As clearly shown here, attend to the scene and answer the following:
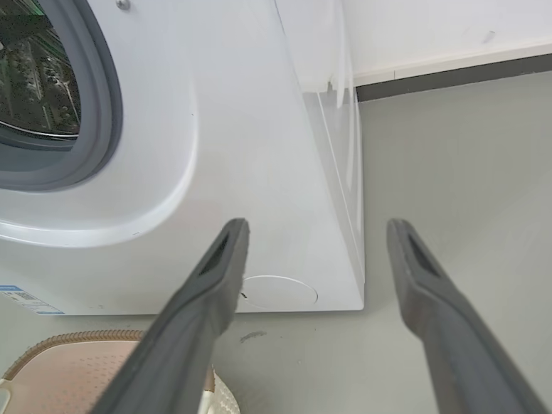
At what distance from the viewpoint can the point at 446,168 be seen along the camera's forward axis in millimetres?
657

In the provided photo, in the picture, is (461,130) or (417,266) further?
(461,130)

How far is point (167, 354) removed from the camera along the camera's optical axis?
6.9 centimetres

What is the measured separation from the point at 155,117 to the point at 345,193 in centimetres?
21.5

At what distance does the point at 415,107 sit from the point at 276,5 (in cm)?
69.5

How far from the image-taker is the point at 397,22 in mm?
744

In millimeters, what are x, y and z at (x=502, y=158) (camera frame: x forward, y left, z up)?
(629, -432, 94)

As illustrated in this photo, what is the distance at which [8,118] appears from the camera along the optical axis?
482 millimetres

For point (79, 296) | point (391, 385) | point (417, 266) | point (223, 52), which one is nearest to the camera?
point (417, 266)

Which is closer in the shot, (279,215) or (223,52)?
(223,52)

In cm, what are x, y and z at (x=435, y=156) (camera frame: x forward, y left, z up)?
(68.8, -32.5, 10.5)

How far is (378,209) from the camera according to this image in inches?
25.34

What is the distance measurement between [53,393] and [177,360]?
562mm

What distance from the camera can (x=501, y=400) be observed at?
56 millimetres

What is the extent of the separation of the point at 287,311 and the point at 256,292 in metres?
0.098

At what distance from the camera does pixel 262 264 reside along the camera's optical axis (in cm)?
43.1

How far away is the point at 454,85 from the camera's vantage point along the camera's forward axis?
0.815m

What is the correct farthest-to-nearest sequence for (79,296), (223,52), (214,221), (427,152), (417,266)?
(427,152) → (79,296) → (214,221) → (223,52) → (417,266)

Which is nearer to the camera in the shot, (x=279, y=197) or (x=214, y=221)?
(x=279, y=197)

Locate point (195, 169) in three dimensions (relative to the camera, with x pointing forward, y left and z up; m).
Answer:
(0.319, 0.071, 0.033)

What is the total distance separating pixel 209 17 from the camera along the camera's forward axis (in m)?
0.217

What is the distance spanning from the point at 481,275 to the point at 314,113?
0.393 meters

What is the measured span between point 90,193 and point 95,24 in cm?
20.2
